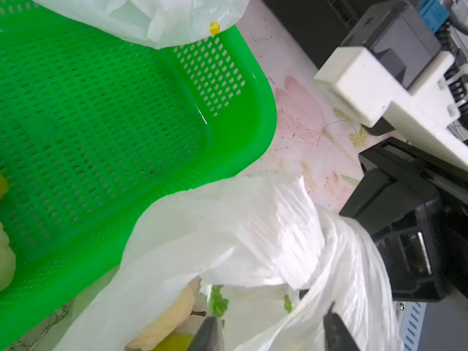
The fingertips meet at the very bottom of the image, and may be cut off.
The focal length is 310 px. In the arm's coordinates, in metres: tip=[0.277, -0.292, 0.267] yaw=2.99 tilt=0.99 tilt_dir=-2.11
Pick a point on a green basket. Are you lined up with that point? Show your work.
Green basket: pixel (113, 124)
Spot straight below the gripper: (138, 313)
Error right in the picture ≈ -0.054 m
Error up in the picture ≈ 0.170 m
Picture right, in the arm's axes = (cos(yaw), sin(yaw)) = (cos(2.99), sin(2.99)) = (-0.989, 0.151)
Picture up, in the arm's axes = (-sin(yaw), cos(yaw)) = (-0.151, -0.989)
Move = error right × picture right + error up × picture up = -0.054 × (-0.989, 0.151) + 0.170 × (-0.151, -0.989) = (0.028, -0.176) m
New position = tip + move = (0.277, -0.292) + (0.028, -0.176) = (0.305, -0.468) m
Distance to move = √(0.028² + (-0.176)²) = 0.178 m
Lined up (within 0.02 m)? 0.178 ≥ 0.02, so no
